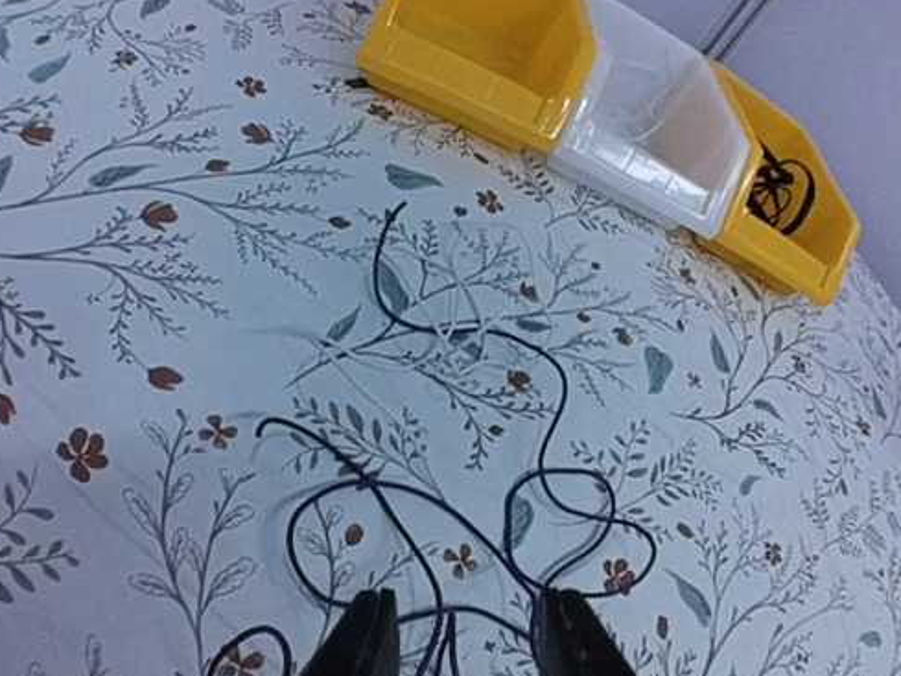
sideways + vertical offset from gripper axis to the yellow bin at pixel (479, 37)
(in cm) 0.7 right, 7.1 up
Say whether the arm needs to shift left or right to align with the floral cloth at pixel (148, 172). left
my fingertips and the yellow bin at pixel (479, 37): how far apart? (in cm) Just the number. 44.1
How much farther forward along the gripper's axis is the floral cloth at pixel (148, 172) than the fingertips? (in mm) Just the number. 178
